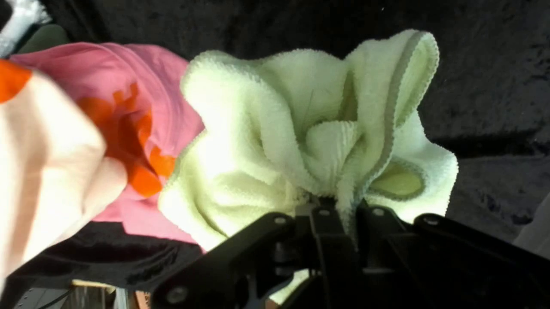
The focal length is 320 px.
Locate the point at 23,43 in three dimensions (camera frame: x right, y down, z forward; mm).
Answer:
(-193, -87, 241)

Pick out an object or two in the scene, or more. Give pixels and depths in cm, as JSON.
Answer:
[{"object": "pale yellow cloth", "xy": [241, 141], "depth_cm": 14.1}]

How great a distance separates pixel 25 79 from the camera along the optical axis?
0.177m

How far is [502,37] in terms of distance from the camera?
27.8 cm

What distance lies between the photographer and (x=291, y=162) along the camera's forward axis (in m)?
0.137

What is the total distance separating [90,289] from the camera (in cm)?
143.2

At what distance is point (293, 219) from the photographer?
0.406 ft

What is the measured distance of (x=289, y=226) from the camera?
11.8 cm

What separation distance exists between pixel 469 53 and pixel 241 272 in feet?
0.957

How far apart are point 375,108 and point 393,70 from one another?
17 millimetres

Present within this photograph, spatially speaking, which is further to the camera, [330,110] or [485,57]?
[485,57]

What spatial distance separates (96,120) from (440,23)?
0.289m

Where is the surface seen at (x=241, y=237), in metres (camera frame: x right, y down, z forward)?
(-0.012, 0.028, 0.109)

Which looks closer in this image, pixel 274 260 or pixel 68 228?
pixel 274 260

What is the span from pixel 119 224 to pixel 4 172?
208mm

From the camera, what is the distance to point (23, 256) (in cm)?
18.7

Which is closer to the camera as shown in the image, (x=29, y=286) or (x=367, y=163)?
(x=367, y=163)

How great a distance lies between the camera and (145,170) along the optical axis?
0.260m
